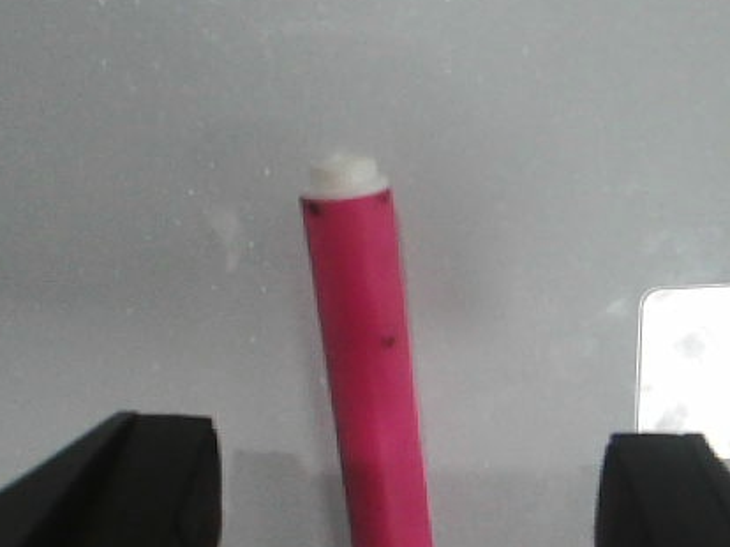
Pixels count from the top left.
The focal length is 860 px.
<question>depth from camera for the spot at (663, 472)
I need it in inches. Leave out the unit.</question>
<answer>4</answer>
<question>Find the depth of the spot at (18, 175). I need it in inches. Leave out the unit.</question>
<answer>6</answer>
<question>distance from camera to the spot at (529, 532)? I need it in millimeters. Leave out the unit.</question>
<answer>172</answer>
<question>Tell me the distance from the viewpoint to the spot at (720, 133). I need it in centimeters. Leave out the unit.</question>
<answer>15</answer>
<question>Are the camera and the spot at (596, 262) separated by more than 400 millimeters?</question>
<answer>nope</answer>
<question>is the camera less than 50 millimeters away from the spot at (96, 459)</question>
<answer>nope</answer>
